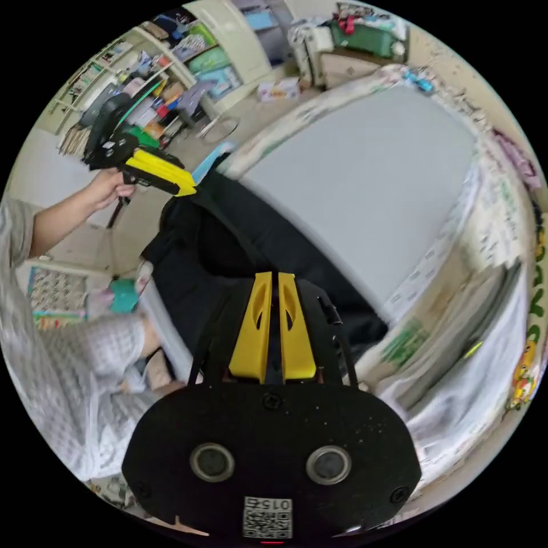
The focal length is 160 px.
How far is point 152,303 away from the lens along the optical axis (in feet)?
1.199

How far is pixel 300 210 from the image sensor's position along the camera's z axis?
0.918ft

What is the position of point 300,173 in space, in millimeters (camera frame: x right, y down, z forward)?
(51, -212, 280)

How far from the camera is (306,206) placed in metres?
0.276

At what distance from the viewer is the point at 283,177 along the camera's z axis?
289mm

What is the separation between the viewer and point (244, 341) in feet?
0.232

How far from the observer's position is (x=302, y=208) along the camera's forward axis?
0.278 metres

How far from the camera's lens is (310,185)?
10.79 inches

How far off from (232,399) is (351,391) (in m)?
0.043

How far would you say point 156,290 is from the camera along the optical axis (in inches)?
14.18

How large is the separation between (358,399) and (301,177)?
339mm

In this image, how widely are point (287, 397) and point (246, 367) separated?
23mm

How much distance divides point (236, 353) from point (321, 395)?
0.130 ft

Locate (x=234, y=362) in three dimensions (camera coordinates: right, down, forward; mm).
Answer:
(-18, 36, 63)

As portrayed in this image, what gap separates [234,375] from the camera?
2.34 inches

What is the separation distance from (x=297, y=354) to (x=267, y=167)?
1.189 feet

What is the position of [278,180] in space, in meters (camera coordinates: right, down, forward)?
(0.008, -0.199, 0.291)

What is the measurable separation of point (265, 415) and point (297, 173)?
354 millimetres
